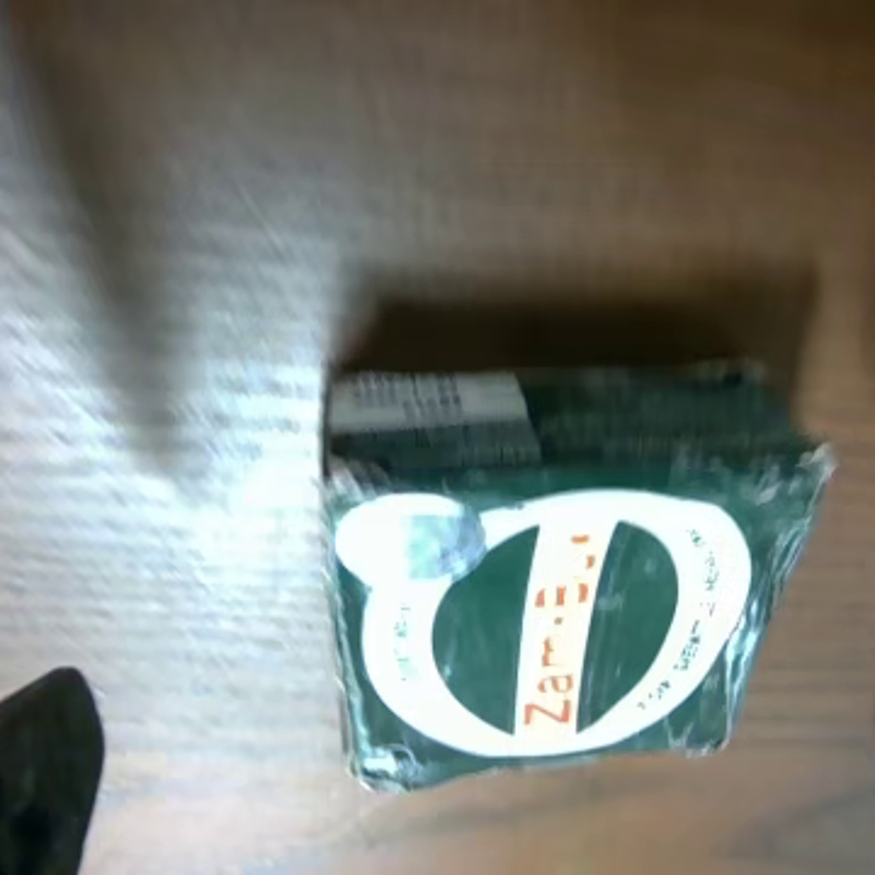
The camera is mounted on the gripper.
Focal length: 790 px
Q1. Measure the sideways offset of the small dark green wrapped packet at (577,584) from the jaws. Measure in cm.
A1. Right by 1.5 cm.

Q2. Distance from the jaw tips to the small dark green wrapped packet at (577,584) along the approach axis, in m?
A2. 0.016 m.

